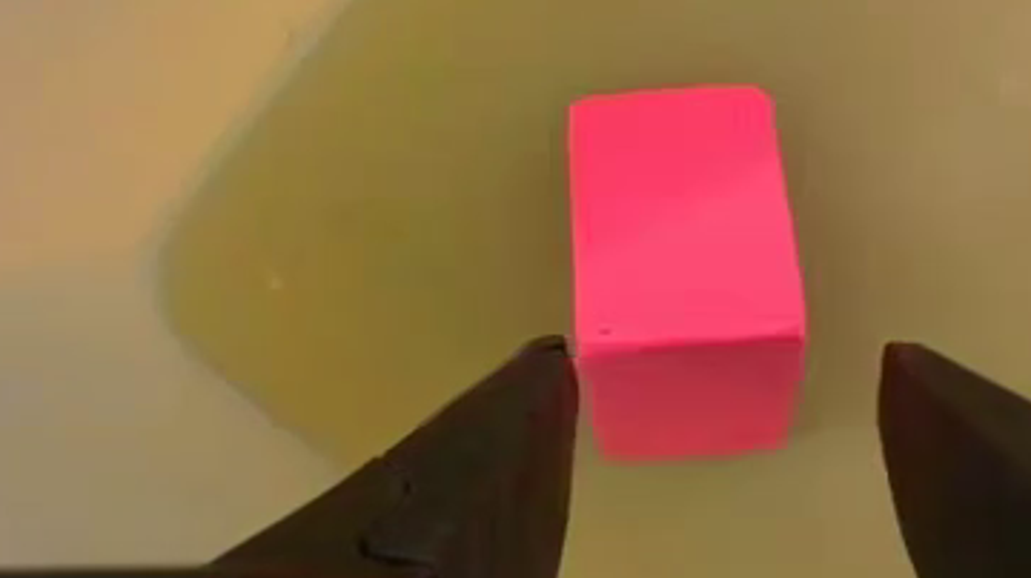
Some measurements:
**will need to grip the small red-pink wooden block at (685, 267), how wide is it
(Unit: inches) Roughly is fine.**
1 in

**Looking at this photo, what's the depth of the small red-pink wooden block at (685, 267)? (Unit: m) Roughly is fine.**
0.12 m

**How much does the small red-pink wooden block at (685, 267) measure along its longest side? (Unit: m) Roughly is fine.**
0.05 m

